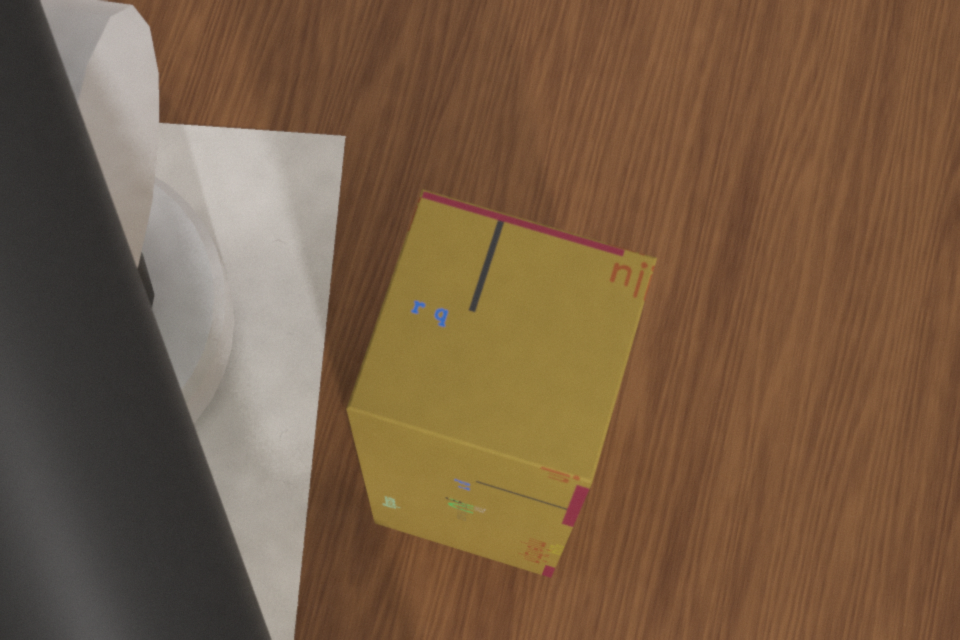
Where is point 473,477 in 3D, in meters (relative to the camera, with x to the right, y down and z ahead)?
(-0.002, 0.050, 0.493)

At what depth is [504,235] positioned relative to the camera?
0.474 meters

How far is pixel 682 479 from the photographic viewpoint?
0.644 m

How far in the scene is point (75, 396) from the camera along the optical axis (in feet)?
1.152

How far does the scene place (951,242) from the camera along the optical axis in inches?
26.72

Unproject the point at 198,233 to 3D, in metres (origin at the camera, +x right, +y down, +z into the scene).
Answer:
(-0.115, -0.035, 0.635)

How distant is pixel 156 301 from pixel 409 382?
201mm

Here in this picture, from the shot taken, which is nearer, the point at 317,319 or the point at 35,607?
the point at 35,607

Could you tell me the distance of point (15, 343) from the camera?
1.117ft

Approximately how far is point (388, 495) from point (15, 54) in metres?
0.270

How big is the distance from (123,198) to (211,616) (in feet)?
0.532

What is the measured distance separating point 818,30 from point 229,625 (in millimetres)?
438

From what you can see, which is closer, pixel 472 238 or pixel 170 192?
pixel 472 238

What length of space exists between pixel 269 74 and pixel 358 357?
5.48 inches

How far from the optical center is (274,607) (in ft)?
2.048

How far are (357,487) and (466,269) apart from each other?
0.196 metres

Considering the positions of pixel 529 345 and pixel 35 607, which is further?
pixel 529 345

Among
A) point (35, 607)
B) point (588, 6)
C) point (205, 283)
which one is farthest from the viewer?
point (588, 6)

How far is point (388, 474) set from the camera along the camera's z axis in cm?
53.1

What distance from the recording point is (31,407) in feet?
1.132

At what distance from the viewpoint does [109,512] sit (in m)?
0.361

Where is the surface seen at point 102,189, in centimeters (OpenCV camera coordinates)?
(-8.9, -3.1, 36.7)

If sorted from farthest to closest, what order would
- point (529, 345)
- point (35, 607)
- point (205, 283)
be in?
point (205, 283), point (529, 345), point (35, 607)
